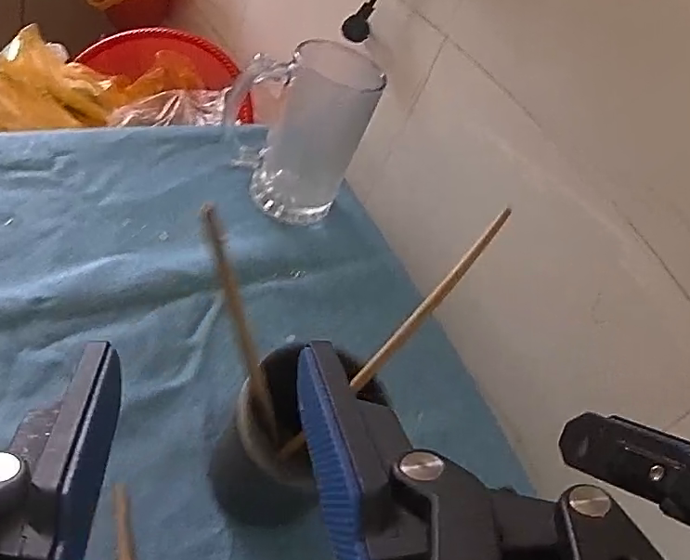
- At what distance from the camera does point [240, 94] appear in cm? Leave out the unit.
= 44.4
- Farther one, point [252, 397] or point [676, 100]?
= point [676, 100]
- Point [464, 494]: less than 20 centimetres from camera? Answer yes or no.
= yes
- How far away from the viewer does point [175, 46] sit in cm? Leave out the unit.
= 84.2
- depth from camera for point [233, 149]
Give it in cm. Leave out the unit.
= 55.4
